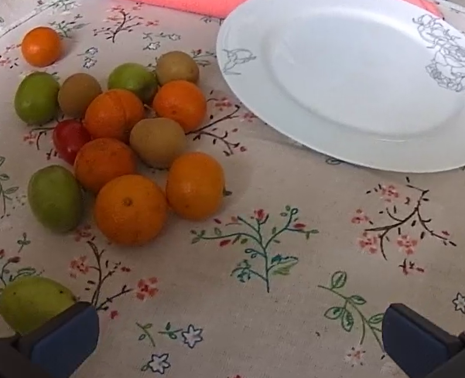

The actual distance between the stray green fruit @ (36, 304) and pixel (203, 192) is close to 3.6 inches.
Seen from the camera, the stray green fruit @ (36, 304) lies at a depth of 6.4 inches.
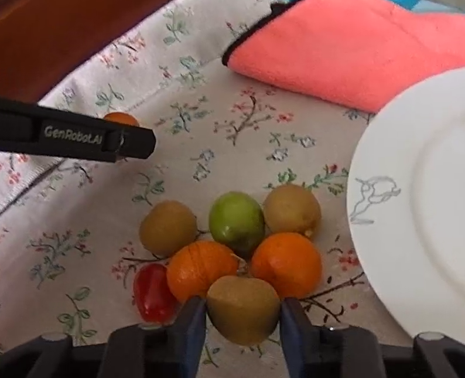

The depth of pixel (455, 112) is 8.9 inches.
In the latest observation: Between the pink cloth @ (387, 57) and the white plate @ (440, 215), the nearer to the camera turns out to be the white plate.
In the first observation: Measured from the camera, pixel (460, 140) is 9.4 inches away.
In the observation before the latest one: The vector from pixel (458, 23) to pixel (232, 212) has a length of 12.0 inches.
